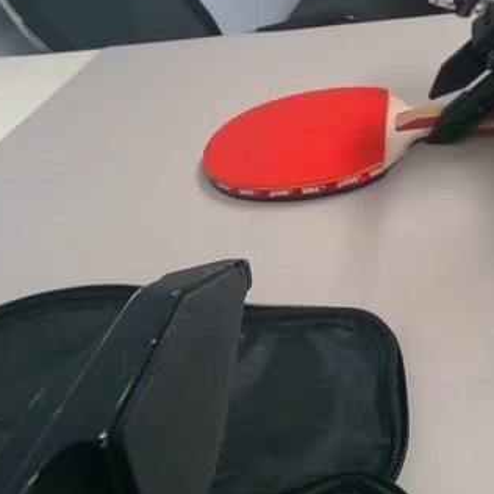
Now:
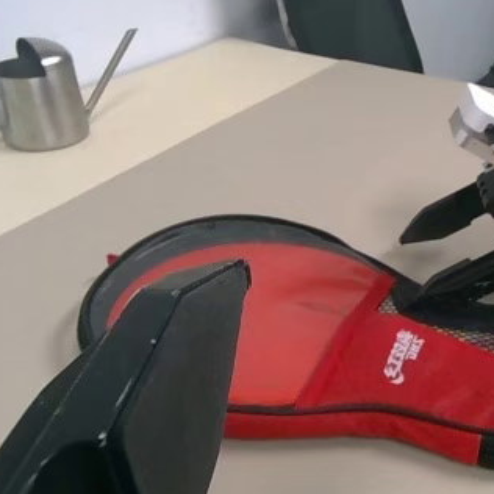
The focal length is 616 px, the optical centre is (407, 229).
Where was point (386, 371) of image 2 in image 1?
hidden
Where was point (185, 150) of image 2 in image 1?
out of view
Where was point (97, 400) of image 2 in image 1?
on the gripper
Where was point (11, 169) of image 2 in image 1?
out of view
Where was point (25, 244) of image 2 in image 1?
out of view
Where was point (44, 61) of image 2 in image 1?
out of view
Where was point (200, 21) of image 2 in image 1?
out of view
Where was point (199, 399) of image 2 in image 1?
on the gripper
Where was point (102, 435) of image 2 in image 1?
on the gripper
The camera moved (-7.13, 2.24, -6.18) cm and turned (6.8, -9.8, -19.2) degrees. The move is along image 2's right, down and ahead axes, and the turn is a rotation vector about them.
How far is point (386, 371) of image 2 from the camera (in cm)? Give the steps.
Match in image 1: hidden, so can't triangulate
Depth by eye ~ 33.4 cm
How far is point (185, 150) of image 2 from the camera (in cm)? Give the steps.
Match in image 1: out of view, so can't triangulate
Depth by eye ~ 62.8 cm
